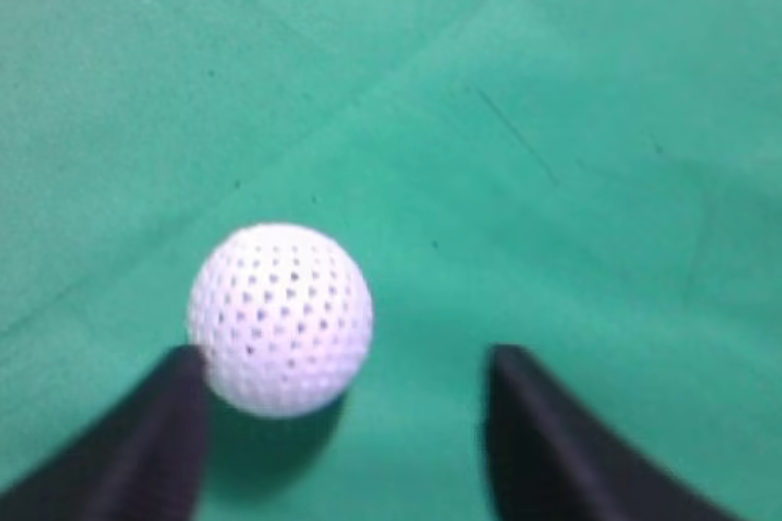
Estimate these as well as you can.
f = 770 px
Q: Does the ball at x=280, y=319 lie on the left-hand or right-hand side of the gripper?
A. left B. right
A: A.
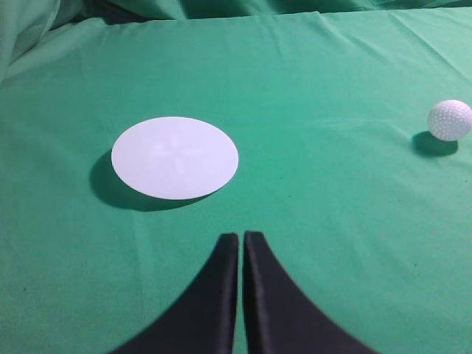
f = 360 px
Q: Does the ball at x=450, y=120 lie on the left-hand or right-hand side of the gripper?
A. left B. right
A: B.
